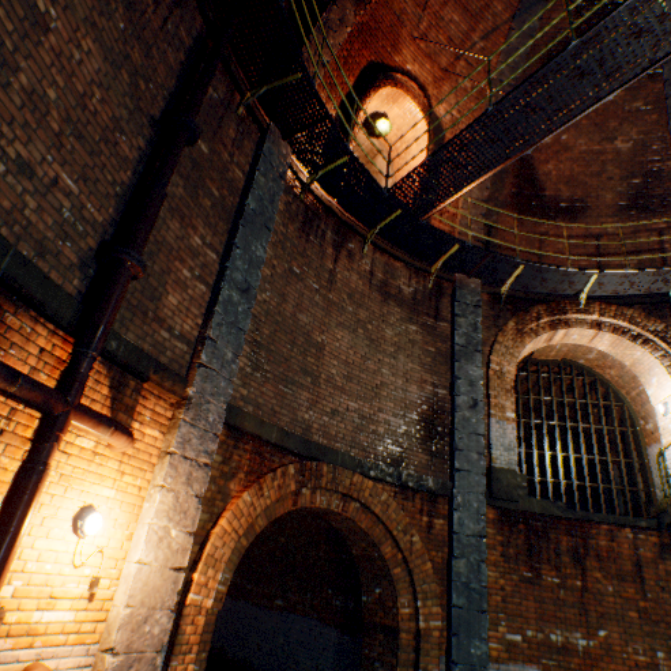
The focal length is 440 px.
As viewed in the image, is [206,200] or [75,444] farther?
[206,200]

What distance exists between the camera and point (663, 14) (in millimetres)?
5763

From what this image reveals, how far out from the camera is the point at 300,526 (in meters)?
9.97

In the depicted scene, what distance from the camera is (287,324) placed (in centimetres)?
736

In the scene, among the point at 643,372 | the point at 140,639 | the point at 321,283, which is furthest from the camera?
the point at 643,372

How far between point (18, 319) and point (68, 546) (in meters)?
2.09

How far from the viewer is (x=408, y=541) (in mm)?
7301

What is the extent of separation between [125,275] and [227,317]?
1.94m

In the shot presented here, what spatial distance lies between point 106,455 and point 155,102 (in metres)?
4.07

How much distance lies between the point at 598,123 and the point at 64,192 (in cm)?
1273

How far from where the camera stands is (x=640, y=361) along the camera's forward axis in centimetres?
1009

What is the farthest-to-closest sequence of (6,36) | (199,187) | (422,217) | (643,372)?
(643,372) → (422,217) → (199,187) → (6,36)

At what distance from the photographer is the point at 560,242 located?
11425mm

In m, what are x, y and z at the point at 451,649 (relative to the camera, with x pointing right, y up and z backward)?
(1.85, -5.05, -6.76)

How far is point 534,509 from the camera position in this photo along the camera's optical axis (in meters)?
8.24

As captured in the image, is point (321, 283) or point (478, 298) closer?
point (321, 283)

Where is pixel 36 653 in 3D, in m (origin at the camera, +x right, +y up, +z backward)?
(-2.52, -2.68, -3.47)

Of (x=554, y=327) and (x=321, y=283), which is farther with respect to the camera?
(x=554, y=327)

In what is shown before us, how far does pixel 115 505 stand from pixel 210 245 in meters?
3.53

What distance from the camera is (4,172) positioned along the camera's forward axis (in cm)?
336

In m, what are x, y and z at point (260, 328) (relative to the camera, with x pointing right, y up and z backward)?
(-1.18, 0.09, -6.83)

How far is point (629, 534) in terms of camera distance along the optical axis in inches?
318

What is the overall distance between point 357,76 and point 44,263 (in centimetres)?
861
